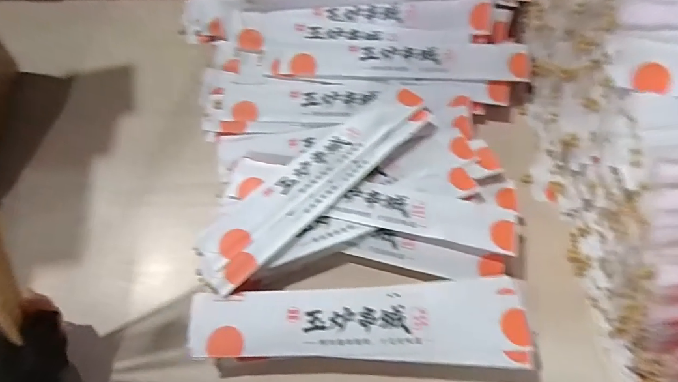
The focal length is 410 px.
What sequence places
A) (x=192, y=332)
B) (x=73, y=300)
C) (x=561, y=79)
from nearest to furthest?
(x=192, y=332) → (x=73, y=300) → (x=561, y=79)

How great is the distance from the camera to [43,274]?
408mm

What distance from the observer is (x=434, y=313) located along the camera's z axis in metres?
0.360

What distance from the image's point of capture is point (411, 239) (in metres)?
0.402

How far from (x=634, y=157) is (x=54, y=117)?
632 millimetres

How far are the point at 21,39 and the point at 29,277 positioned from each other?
0.301 m

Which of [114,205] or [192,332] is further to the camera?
[114,205]

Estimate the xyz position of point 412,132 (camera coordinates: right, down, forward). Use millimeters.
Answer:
(77, -62, 442)

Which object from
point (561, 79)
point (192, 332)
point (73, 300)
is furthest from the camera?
point (561, 79)

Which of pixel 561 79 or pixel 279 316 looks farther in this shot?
pixel 561 79

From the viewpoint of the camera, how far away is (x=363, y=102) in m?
0.470

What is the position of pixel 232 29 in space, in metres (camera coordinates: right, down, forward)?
(-0.128, -0.194, 0.487)

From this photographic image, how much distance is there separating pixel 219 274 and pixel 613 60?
0.395m

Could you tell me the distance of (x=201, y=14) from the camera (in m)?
0.542

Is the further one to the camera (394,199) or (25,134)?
(25,134)

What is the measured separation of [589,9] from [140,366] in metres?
0.527

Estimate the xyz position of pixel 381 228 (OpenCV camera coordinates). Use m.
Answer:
(0.040, 0.036, 0.404)

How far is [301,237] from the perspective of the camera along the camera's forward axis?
1.290 ft

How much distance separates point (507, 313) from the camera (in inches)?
14.21

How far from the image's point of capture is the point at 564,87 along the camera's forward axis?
1.454 feet

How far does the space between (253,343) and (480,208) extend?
24.5 centimetres

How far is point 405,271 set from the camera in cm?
40.3
